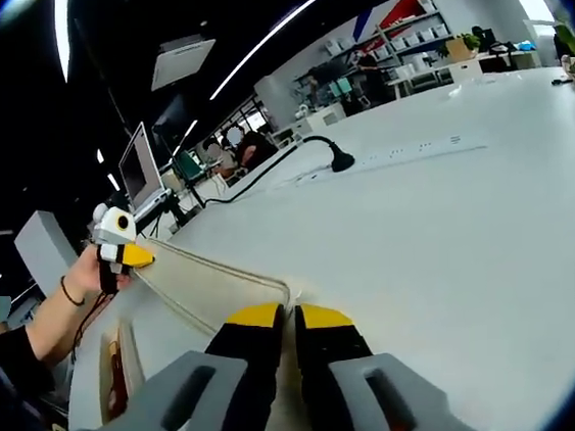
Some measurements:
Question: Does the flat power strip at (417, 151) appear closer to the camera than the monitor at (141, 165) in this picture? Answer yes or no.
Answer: yes

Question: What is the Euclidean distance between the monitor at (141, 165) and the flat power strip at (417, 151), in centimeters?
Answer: about 75.3 cm

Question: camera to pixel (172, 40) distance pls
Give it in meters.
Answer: about 1.877 m

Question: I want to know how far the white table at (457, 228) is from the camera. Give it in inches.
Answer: about 4.2 in

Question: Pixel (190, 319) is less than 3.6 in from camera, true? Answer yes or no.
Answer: no

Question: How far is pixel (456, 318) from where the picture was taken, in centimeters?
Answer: about 6.7 cm

